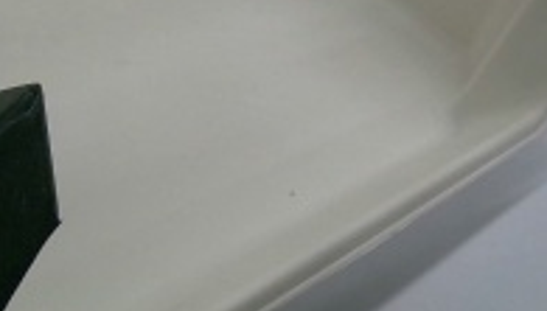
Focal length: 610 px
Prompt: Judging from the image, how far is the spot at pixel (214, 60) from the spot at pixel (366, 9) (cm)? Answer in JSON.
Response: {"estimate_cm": 6.8}

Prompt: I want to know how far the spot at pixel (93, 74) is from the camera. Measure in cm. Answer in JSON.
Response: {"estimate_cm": 18.4}

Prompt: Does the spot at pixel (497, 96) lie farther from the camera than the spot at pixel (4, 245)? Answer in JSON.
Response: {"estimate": true}

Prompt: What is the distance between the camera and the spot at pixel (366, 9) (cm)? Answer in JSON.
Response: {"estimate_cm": 22.8}

